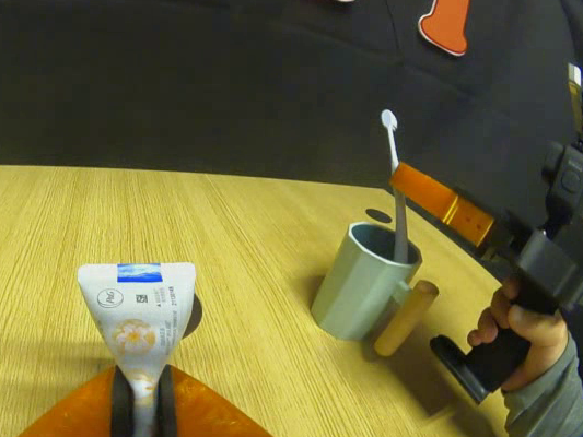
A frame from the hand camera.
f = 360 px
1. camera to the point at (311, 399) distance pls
10.4 in
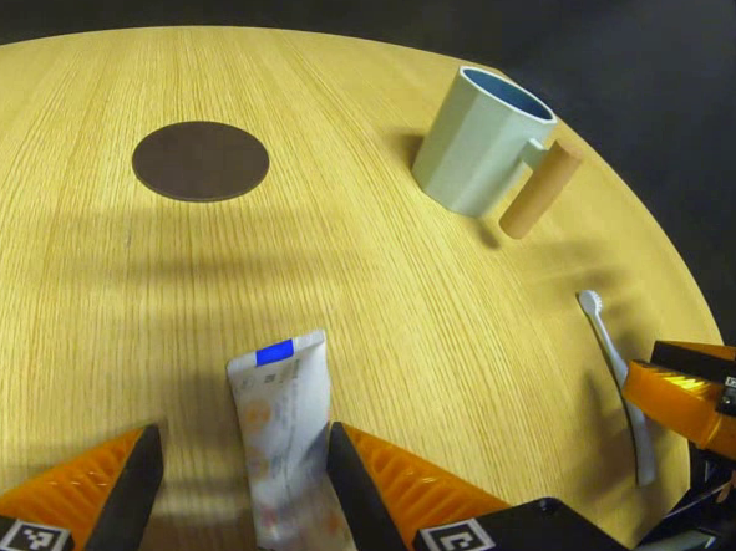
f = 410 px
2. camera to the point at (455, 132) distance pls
9.9 in
